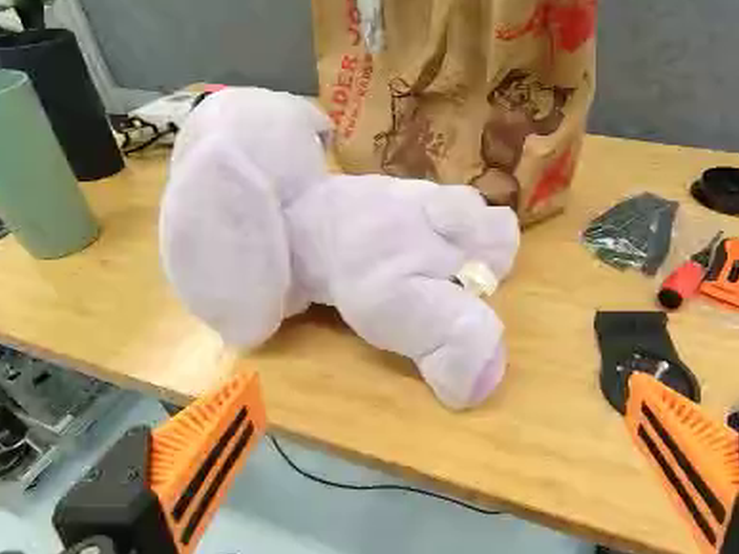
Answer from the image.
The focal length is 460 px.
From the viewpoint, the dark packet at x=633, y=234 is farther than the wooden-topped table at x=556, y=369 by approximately 0.10 metres.
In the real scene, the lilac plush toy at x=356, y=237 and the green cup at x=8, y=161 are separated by 0.35 metres, point to point.
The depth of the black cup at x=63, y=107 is 0.61 metres.
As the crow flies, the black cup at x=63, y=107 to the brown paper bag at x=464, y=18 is 0.48 metres.
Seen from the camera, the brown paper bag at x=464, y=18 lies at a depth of 0.42 metres.
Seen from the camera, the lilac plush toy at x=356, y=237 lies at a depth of 0.34 metres.
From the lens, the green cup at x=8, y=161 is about 0.47 metres away.
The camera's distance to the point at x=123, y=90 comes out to 1.21 metres.
